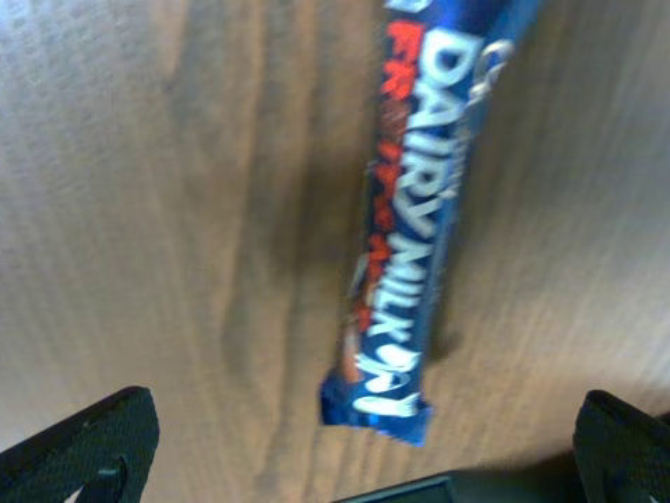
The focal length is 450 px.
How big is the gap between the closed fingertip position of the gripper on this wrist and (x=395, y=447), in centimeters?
12.4

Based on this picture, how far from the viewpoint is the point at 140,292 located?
0.129 m

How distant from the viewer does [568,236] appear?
0.148 meters

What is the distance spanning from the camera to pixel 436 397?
186 mm

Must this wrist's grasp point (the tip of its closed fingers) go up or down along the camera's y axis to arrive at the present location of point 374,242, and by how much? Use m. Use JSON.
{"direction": "up", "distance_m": 0.036}

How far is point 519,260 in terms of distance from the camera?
0.150m

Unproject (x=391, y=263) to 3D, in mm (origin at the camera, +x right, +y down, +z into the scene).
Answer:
(13, 3, 104)

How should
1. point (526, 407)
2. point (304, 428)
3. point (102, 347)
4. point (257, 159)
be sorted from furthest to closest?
1. point (526, 407)
2. point (304, 428)
3. point (102, 347)
4. point (257, 159)

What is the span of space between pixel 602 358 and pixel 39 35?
0.224 metres

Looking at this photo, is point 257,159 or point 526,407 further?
point 526,407

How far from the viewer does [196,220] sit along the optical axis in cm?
11.9

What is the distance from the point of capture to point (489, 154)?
124 mm

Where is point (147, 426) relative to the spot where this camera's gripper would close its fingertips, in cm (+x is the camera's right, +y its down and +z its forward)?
(-4.4, 0.3, 0.1)

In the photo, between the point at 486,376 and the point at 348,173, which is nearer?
the point at 348,173

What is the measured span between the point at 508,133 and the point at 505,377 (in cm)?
11.2

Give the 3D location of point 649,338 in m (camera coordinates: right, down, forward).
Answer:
(0.142, 0.039, 0.194)

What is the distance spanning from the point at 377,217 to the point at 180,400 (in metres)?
0.101

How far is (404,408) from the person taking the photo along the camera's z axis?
13.5 cm

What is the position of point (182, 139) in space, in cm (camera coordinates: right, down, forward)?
(-3.5, -2.6, 10.6)

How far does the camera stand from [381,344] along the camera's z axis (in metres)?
0.117

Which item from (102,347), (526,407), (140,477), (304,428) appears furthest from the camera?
(526,407)

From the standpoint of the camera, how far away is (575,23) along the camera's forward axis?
0.107 m

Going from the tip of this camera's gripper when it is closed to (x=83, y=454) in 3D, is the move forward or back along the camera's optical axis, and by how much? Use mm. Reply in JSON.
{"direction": "back", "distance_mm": 20}

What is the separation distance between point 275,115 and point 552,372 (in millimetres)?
163

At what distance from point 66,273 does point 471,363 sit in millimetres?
142

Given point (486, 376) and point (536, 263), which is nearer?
point (536, 263)

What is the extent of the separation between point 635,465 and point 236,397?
0.126 meters
